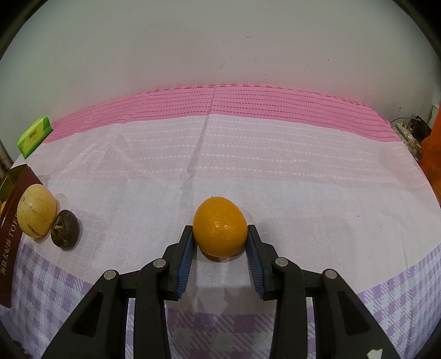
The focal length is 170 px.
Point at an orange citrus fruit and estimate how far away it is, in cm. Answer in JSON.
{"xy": [219, 226], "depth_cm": 9.7}
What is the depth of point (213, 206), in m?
0.106
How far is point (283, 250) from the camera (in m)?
0.112
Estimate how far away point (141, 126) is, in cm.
22.8
